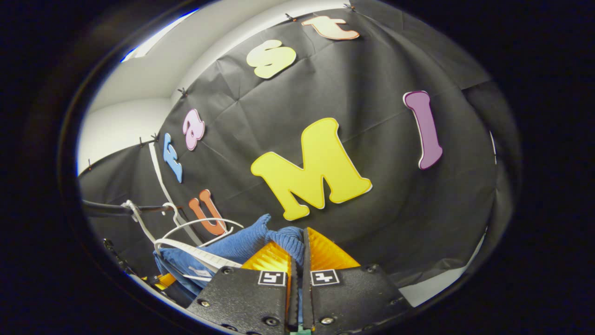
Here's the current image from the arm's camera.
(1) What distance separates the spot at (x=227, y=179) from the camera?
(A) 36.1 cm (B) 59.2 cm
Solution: (B) 59.2 cm
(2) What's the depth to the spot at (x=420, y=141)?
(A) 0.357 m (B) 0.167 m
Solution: (A) 0.357 m
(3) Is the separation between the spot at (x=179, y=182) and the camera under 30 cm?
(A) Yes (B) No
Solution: (B) No
